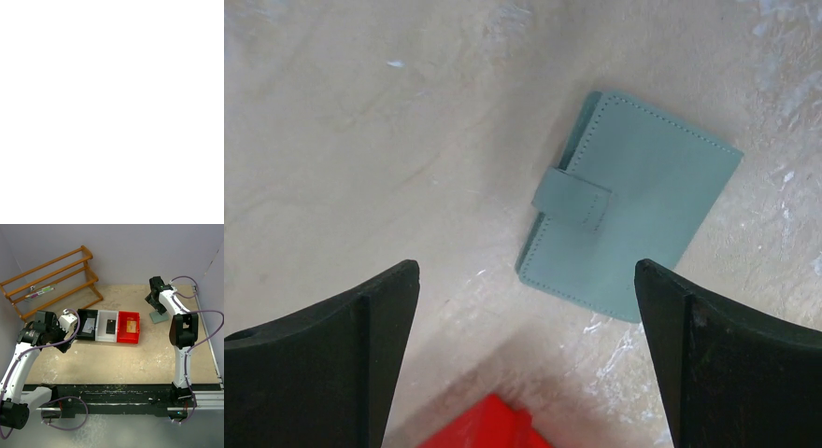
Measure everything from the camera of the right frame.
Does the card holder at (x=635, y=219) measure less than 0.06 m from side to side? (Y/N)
N
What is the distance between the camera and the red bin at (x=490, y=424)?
Seen from the camera, the red bin at (x=490, y=424) lies at a depth of 22.1 cm.
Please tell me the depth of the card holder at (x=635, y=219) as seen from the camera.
Measured from the camera, the card holder at (x=635, y=219) is 18.2 cm away.
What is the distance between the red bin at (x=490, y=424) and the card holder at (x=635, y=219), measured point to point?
The actual distance between the red bin at (x=490, y=424) and the card holder at (x=635, y=219) is close to 15.0 cm.
